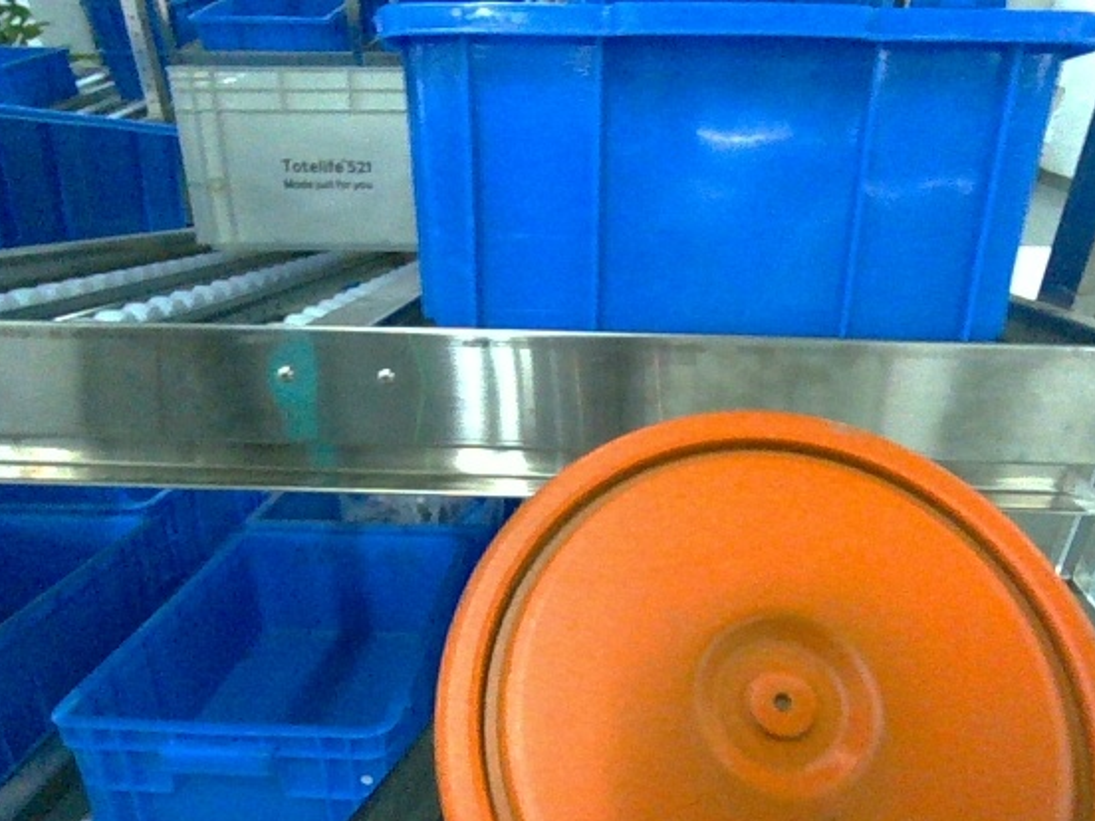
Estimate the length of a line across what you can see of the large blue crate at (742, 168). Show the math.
True size: about 32.1 cm
Endpoints: (412, 162), (1033, 174)
Size in the image = sqrt((1033 - 412)^2 + (174 - 162)^2) = 621 px
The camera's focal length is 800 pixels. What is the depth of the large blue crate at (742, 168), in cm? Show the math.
Depth = focal length * true size / size in the image = 800 * 32.1 / 621 = 41.4 cm
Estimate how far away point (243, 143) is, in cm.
102.7
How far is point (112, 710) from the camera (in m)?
0.80
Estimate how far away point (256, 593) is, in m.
1.12
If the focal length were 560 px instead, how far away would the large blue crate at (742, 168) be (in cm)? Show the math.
Depth = focal length * true size / size in the image = 560 * 32.1 / 621 = 28.9 cm
